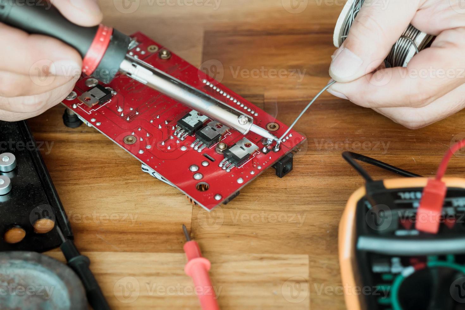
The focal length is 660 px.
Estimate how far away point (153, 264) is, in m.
0.286
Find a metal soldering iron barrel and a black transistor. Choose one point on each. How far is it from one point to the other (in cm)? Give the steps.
Metal soldering iron barrel: pixel (186, 94), depth ~ 31.4 cm
Black transistor: pixel (208, 135), depth ~ 31.9 cm
Gap in the image plane ~ 2.2 cm
Depth gap = 31.9 - 31.4 = 0.5 cm
Distance = sqrt(gap in the image plane**2 + depth gap**2) = sqrt(2.2**2 + 0.5**2) = 2.3 cm
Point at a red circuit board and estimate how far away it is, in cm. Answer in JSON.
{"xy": [162, 125], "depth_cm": 33.0}
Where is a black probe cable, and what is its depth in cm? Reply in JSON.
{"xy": [375, 163], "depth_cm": 31.7}
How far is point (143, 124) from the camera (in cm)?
33.0
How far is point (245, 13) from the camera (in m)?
0.422
